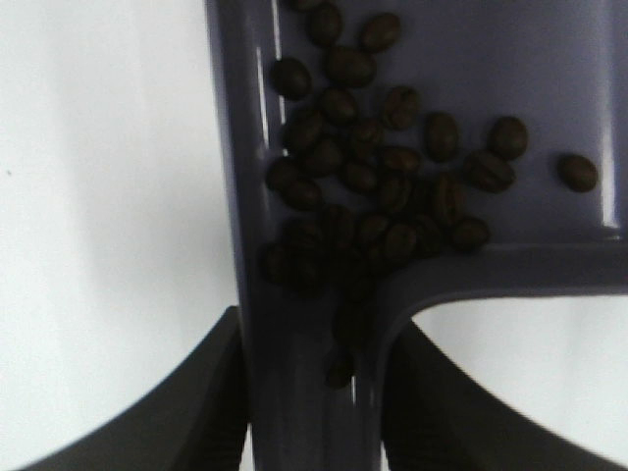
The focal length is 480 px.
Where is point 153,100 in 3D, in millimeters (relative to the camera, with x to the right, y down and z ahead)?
(-45, -32, 137)

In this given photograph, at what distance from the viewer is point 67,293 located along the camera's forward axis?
0.154m

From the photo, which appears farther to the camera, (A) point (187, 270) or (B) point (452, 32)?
(A) point (187, 270)

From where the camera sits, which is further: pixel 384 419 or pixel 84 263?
pixel 84 263

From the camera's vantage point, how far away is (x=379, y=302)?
0.423 ft

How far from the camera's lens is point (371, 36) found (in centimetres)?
12.3

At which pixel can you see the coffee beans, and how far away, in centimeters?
(383, 186), 13.0 centimeters

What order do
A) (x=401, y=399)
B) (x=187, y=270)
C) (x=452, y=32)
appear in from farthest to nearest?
(x=187, y=270) → (x=452, y=32) → (x=401, y=399)

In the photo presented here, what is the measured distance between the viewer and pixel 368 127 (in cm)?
12.8

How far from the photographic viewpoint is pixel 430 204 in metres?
0.132

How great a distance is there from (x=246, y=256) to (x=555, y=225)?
0.086 m

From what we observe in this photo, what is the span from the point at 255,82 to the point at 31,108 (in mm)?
65

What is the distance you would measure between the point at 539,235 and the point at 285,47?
8.6 centimetres

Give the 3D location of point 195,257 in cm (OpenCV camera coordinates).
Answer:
(-3.6, 1.3, 15.0)

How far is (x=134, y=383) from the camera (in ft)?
0.539

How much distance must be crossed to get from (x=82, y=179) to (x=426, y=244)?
0.101m

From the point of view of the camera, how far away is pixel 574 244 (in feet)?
0.442

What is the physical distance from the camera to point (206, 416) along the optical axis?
0.240ft
